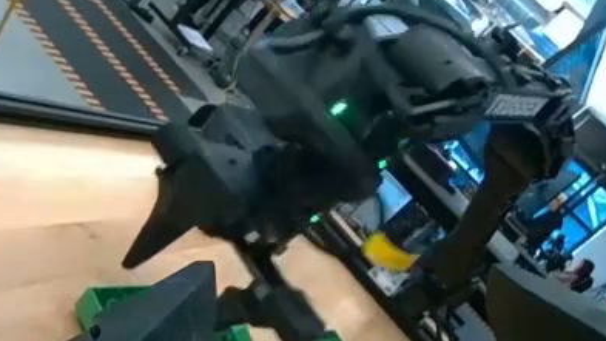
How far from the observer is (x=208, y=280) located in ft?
0.322

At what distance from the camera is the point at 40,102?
0.458m

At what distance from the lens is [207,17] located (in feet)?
15.540

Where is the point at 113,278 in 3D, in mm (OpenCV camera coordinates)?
(-148, 84, 383)

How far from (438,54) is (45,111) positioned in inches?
13.73

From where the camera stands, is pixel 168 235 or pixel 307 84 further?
pixel 168 235

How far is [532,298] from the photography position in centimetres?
8.6

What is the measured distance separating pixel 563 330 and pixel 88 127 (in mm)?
522

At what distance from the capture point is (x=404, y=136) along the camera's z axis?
31.4 centimetres

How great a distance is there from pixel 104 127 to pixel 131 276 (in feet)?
0.676

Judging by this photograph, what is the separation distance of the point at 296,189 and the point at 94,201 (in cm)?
21.4

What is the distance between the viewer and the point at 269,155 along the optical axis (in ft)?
1.130

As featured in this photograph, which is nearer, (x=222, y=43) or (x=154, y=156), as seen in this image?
(x=154, y=156)

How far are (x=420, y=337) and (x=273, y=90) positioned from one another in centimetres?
60.6

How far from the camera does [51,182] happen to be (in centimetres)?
41.7

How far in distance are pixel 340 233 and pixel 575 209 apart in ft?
15.193

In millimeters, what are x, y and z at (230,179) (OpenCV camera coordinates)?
(-43, 6, 298)

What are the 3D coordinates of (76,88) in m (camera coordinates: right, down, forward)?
(-1.192, -0.426, 2.648)

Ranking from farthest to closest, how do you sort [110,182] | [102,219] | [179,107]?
1. [179,107]
2. [110,182]
3. [102,219]

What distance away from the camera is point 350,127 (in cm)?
29.0

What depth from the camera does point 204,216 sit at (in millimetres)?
288

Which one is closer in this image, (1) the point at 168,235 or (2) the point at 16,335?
(2) the point at 16,335

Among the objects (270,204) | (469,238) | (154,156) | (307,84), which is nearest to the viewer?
(307,84)
